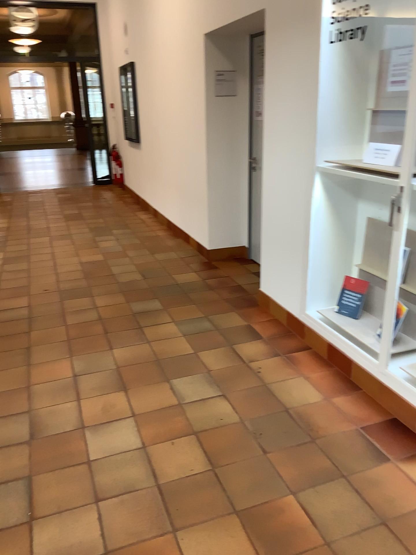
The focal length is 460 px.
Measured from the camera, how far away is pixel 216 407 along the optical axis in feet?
8.00

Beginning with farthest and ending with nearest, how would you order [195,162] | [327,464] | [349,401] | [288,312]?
[195,162] > [288,312] > [349,401] > [327,464]

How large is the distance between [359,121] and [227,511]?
226 cm

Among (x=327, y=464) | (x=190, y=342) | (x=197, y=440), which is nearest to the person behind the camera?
(x=327, y=464)

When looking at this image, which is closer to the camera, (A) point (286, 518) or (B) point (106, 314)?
(A) point (286, 518)

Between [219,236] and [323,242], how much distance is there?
1.90 meters

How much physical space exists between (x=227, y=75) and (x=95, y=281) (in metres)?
2.24

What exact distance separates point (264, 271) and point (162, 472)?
1951 mm

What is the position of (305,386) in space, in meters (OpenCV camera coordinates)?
(0.56, 0.65, 2.61)

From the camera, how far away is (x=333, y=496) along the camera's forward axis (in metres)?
1.86

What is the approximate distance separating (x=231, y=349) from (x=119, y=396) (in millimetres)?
829

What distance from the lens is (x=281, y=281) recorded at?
3400 mm

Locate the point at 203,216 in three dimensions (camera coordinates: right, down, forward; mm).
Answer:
(-36, -564, 4758)

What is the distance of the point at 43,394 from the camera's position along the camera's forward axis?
2.55m

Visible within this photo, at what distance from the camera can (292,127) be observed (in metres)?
3.02

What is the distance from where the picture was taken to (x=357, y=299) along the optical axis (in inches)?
114

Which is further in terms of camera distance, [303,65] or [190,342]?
[190,342]

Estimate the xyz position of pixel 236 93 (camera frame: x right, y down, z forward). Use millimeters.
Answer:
(268, -1644, 4250)

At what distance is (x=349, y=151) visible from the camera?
2803mm

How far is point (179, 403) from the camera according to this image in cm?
247

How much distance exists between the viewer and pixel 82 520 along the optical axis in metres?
1.77

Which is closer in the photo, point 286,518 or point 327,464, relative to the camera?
point 286,518

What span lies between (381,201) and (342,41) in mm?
955
